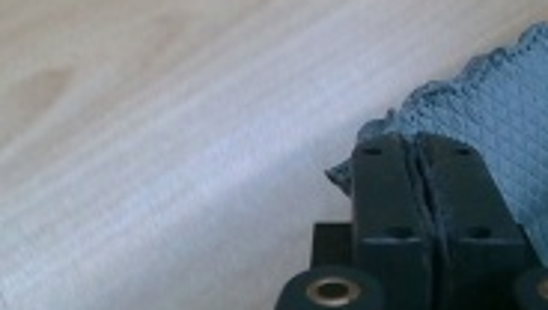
Relative to the camera, point (x=144, y=10) sits at a depth of 0.194m.
Along the camera's viewing axis, point (x=498, y=84) is 0.109m out.
The photo places point (x=507, y=10) at a depth of 0.209m.
The nearer to the camera, of point (x=64, y=73) and point (x=418, y=228), is point (x=418, y=228).
Seen from the camera, point (x=61, y=13) lies at a depth of 0.191m.
From where the picture was taken, point (x=43, y=228) is about 0.163m away.
The straight-line distance between point (x=43, y=228) and point (x=61, y=13) is 0.064m.
